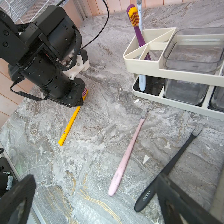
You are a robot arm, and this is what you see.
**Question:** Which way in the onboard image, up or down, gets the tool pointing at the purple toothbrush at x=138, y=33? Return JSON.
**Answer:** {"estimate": "up"}

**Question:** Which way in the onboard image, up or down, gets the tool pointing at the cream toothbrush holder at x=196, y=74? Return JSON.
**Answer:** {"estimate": "up"}

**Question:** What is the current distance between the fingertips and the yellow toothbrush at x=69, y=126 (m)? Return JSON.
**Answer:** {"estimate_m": 0.291}

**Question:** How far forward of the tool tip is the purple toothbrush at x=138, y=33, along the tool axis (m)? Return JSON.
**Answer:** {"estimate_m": 0.193}

